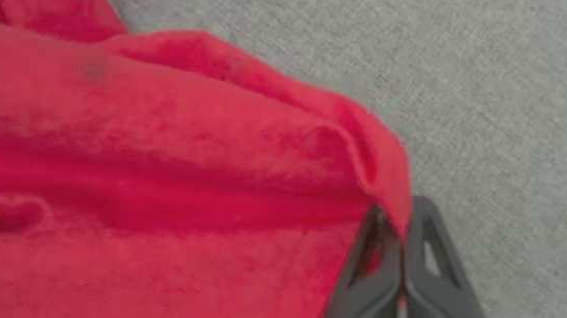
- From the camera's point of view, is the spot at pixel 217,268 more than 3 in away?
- Yes
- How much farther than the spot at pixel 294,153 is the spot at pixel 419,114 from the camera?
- 1.0 in
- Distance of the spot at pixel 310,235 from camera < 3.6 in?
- No
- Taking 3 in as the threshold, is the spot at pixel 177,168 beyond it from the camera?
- Yes
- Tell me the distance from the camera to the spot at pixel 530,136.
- 7.0 in
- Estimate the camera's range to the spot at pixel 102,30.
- 7.1 in
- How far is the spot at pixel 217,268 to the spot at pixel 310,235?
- 1.2 in
